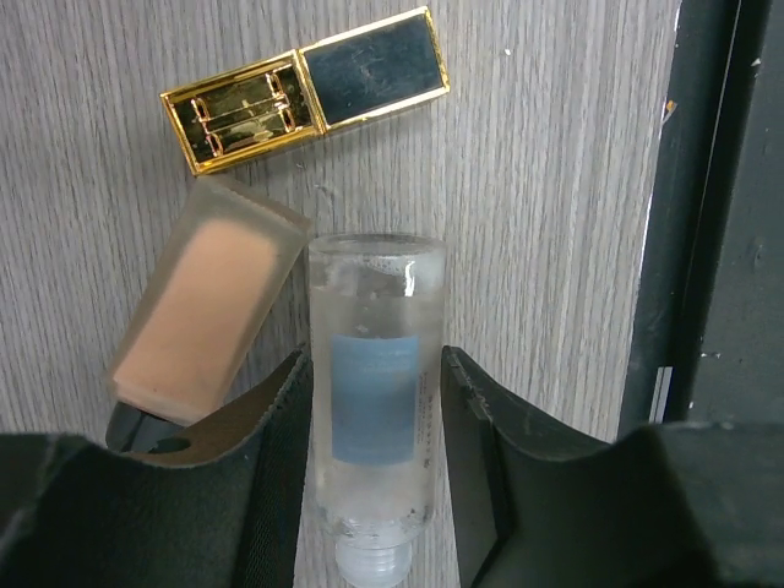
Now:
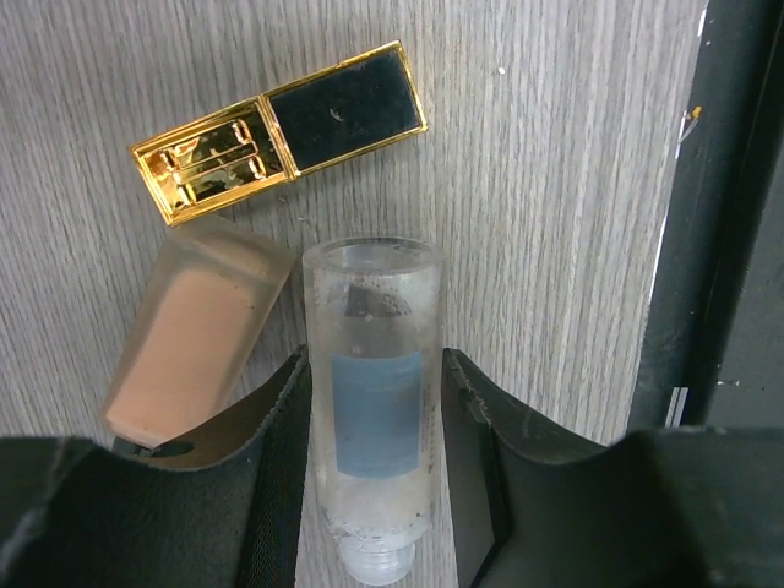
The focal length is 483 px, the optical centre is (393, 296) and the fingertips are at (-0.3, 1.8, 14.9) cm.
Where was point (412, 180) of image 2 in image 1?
[424, 151]
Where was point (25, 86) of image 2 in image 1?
[46, 42]
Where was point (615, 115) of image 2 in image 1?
[606, 97]
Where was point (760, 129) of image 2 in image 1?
[723, 121]
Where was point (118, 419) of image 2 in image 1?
[125, 380]
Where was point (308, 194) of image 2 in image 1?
[325, 160]
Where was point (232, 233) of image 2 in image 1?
[249, 195]
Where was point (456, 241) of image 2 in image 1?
[464, 212]
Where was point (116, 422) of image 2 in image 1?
[124, 383]
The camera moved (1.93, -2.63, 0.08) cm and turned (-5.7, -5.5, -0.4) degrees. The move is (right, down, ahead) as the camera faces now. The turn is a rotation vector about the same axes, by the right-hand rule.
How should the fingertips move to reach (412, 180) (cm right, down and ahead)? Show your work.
Same point in image 1: (424, 151)
Lens distortion: small
Without the rotation = (424, 151) rotated by (5.7, 5.5, 0.4) degrees = (474, 95)
Parallax in y = 95 - 180 = -85 px
Pixels from centre = 95 - 296 = -201 px
Depth = (focal length · move down - pixels from centre · move ahead) / parallax = (483 · (-2.63) - (-201) · 0.08) / (-85) = (-1270.29 - (-16.08)) / (-85) = -1254.21 / (-85) = 14.8 cm
Right of the camera = (x - centre x) · depth / focal length = (412 - 393) · 14.8 / 483 = 0.6 cm
Down from the camera = (y - centre y) · depth / focal length = (180 - 296) · 14.8 / 483 = -3.6 cm
Offset = (right, down, depth) - fingertips = (0.6, -3.6, 14.8) - (-0.3, 1.8, 14.9) = (0.9, -5.4, -0.1) cm
Between the fingers? no
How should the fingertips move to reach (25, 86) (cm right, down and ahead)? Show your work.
Same point in image 1: (46, 42)
Lens distortion: small
Without the rotation = (46, 42) rotated by (5.7, 5.5, 0.4) degrees = (97, -7)
Parallax in y = -7 - 86 = -93 px
Pixels from centre = -7 - 296 = -303 px
Depth = (focal length · move down - pixels from centre · move ahead) / parallax = (483 · (-2.63) - (-303) · 0.08) / (-93) = (-1270.29 - (-24.24)) / (-93) = -1246.05 / (-93) = 13.4 cm
Right of the camera ≈ -10.4 cm
Down from the camera ≈ -5.9 cm
Offset = (right, down, depth) - fingertips = (-10.4, -5.9, 13.4) - (-0.3, 1.8, 14.9) = (-10.1, -7.7, -1.5) cm
Between the fingers? no
